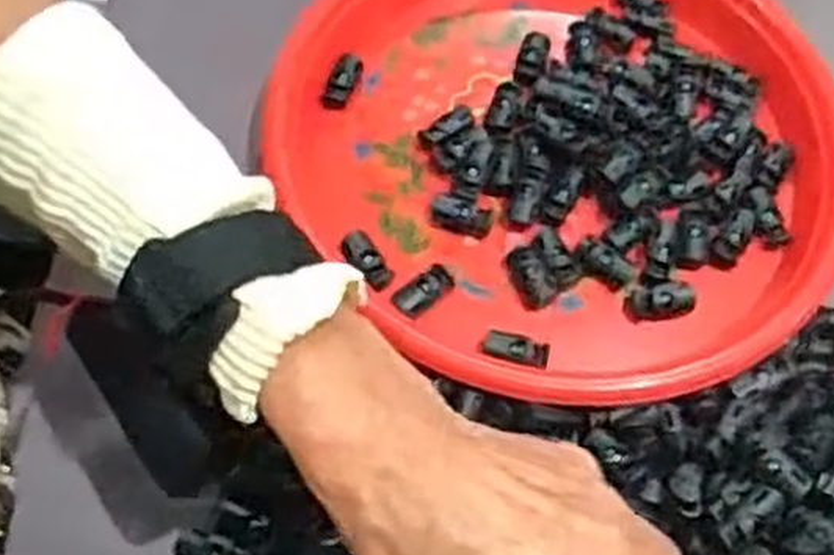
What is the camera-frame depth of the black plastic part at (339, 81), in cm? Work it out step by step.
Edge pixels: (354, 54), (327, 108)
True span across the line of sight: about 2.8 cm
Span in the image = sqrt((354 - 327)^2 + (108 - 54)^2) = 60 px
Focal length: about 1060 px
Depth = focal length * true span / span in the image = 1060 * 2.8 / 60 = 49.5 cm
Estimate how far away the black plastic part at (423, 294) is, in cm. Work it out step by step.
Edge pixels: (398, 310), (449, 271)
True span across the line of sight: about 2.7 cm
Span in the image = sqrt((449 - 398)^2 + (310 - 271)^2) = 64 px
Depth = focal length * true span / span in the image = 1060 * 2.7 / 64 = 44.7 cm
